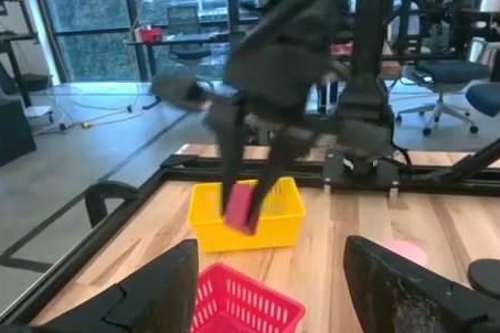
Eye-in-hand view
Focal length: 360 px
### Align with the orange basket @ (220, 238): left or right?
left

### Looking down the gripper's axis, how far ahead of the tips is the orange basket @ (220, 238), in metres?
0.325m

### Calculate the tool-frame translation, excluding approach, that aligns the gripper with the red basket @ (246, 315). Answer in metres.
left: 0.007m; down: 0.188m

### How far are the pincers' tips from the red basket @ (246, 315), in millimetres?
277mm

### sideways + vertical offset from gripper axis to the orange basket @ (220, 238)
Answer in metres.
left: 0.041m; down: 0.163m

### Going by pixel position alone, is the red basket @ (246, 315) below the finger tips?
yes

